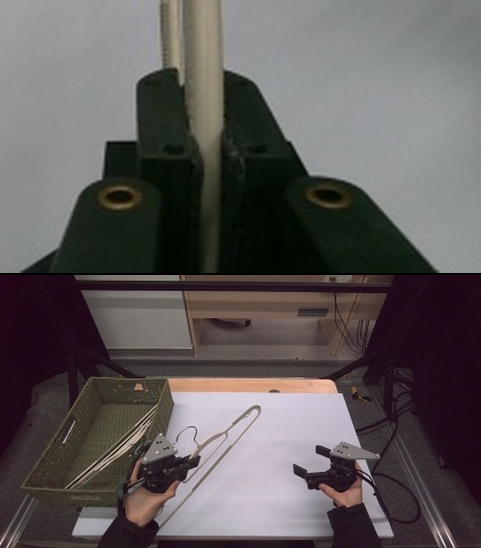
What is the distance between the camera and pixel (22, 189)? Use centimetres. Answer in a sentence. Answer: The distance between the lens and pixel (22, 189) is 26.7 cm.
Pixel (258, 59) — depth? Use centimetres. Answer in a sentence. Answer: Pixel (258, 59) appears at a camera distance of 35.4 cm.
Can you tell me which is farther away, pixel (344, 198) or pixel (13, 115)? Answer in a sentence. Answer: Ranking pixel (344, 198) and pixel (13, 115) by depth, the farther comes out as pixel (13, 115).
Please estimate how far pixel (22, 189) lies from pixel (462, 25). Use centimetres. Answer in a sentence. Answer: The segment joining pixel (22, 189) and pixel (462, 25) has a length of 32.9 cm.
